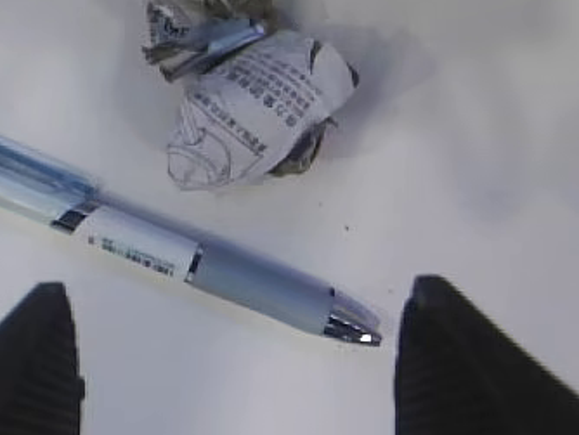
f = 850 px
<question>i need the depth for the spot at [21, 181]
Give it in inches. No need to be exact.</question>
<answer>It's about 9 inches away.</answer>
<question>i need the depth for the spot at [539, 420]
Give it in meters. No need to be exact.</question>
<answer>Around 0.09 meters.</answer>
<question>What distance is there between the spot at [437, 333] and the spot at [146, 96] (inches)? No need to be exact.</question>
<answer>6 inches</answer>
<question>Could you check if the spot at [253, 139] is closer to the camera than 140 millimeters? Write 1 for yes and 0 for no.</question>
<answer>0</answer>
